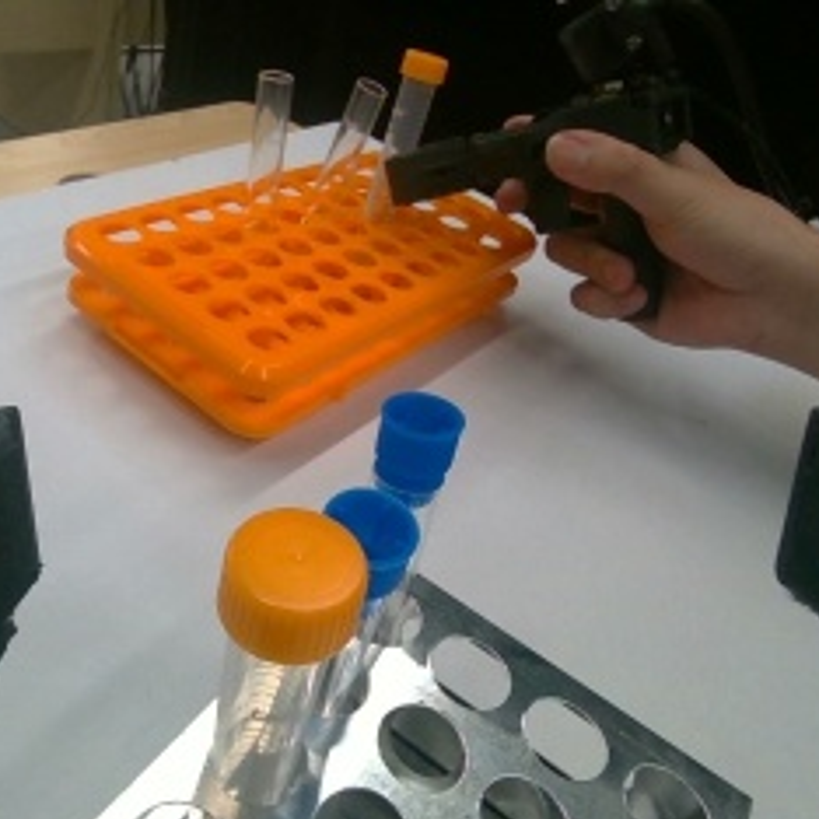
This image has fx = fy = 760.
The blue cap at (421, 428) width? Answer: approximately 1.4 cm
What's the physical length of the blue cap at (421, 428)? Answer: approximately 2.1 cm
Figure out whether the blue cap at (421, 428) or the orange rack is nearer the camera. Answer: the blue cap
